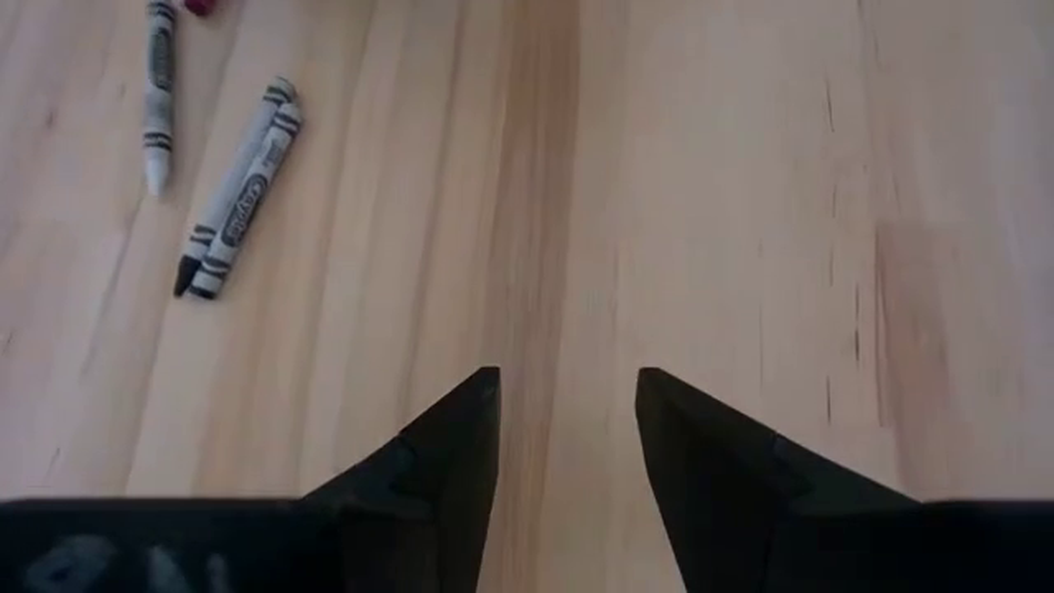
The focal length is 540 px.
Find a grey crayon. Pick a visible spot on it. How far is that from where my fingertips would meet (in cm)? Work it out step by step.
Where the fingertips would meet: at (580, 395), depth ≈ 11.0 cm
Grey crayon: at (284, 130), depth ≈ 20.0 cm
Ahead = object depth - fingertip depth = 20.0 - 11.0 = 9.0 cm
Right of the fingertips ≈ -10.3 cm
Down from the fingertips ≈ -8.4 cm
Straight-line distance = √(ahead² + right² + down²) = √(9.0² + (-10.3)² + (-8.4)²) = 16.1 cm
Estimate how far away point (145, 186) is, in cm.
20.2
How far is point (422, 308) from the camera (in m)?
0.187
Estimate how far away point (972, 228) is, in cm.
18.9
